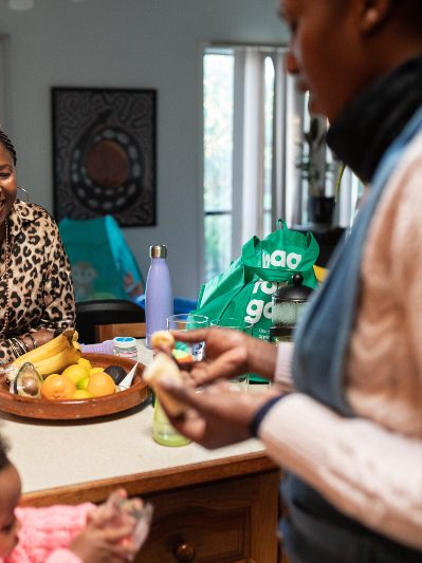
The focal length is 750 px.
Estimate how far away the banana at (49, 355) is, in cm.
188.6
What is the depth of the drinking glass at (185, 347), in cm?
188.3
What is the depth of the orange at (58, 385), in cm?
166.2
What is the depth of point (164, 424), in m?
1.482
